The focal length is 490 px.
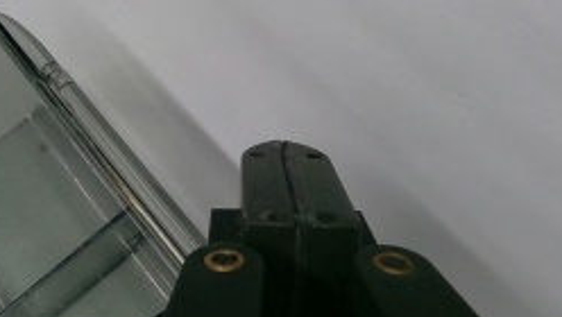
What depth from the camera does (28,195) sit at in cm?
15.0

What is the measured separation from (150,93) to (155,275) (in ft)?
0.202

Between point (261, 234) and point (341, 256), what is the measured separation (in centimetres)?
1.3

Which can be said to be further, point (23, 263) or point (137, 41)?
point (137, 41)

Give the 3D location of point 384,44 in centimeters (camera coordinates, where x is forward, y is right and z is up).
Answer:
(16.4, 3.3, 3.8)

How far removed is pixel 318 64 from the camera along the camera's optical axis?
0.534 ft

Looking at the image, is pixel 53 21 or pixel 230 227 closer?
pixel 230 227

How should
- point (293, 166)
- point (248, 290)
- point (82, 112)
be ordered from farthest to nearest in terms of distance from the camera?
1. point (82, 112)
2. point (293, 166)
3. point (248, 290)

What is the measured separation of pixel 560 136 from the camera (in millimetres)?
152

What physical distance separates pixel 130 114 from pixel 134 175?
0.021m

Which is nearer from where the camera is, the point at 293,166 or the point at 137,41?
the point at 293,166

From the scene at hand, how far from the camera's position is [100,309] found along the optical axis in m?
0.127

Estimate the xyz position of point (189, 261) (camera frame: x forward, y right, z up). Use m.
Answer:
(0.070, -0.013, -0.015)

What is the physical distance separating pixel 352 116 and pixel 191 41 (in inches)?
2.38

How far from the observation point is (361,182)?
0.149m

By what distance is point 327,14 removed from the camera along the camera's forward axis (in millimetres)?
169

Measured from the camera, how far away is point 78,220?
0.143 m

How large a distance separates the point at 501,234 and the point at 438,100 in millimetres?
43

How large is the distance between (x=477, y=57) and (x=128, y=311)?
0.424ft

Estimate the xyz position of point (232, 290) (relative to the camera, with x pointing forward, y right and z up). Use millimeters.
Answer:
(64, -6, -17)

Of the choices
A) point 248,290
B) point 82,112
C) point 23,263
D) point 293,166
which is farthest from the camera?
point 82,112

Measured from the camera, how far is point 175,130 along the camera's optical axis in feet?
0.513

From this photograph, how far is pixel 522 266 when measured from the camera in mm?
140
